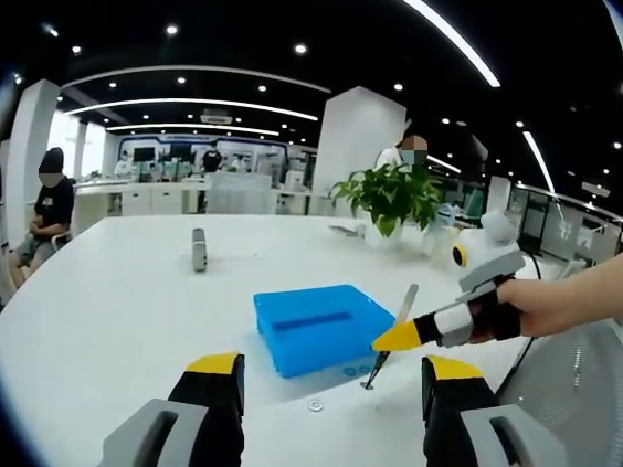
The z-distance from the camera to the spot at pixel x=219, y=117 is 4.6 meters.
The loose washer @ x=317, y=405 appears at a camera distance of 0.2 meters.
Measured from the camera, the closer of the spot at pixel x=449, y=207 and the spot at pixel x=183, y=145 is the spot at pixel x=449, y=207.
